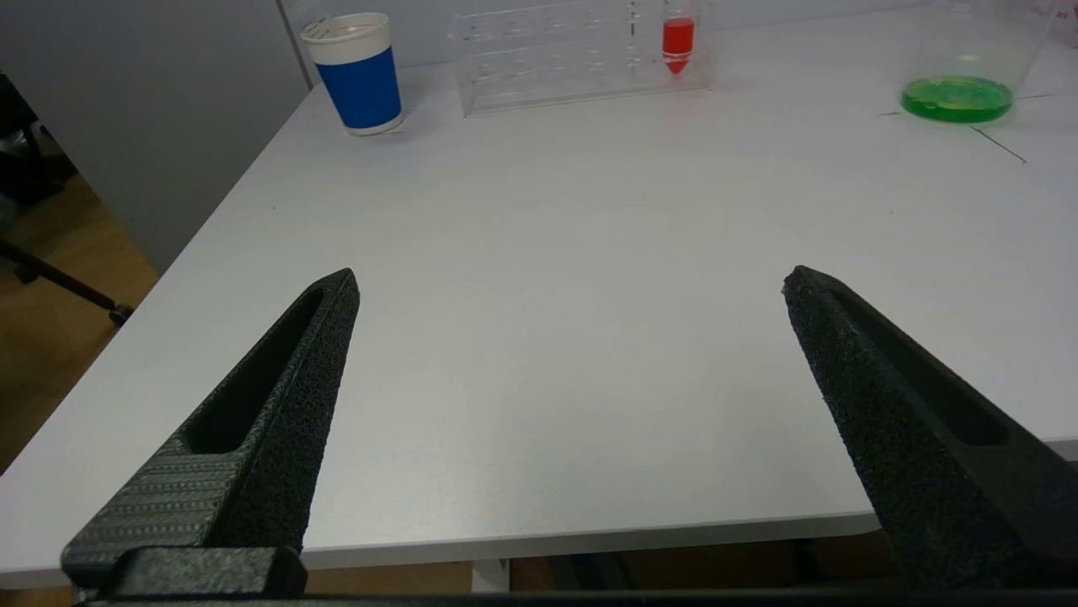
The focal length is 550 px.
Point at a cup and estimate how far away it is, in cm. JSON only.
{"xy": [346, 40], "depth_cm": 47.2}
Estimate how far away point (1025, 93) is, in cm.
43.7
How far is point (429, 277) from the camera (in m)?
0.348
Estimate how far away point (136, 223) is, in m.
0.943
